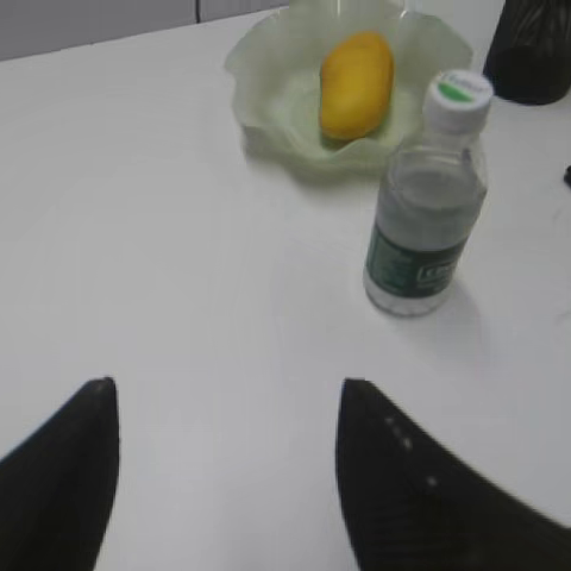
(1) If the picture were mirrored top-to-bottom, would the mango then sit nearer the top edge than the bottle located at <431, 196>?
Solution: no
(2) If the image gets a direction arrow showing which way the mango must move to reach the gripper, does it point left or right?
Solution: left
